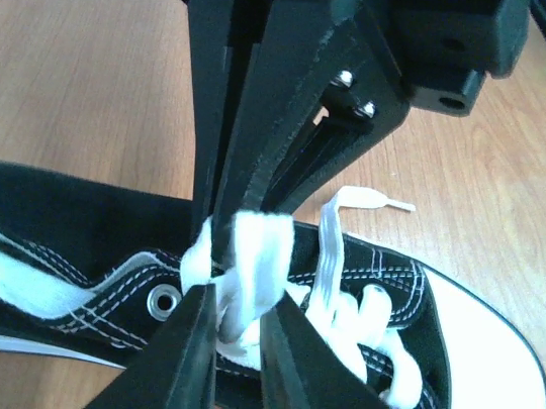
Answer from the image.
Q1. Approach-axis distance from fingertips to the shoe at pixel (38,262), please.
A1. That'd be 29 mm.

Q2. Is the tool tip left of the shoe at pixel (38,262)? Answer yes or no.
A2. no

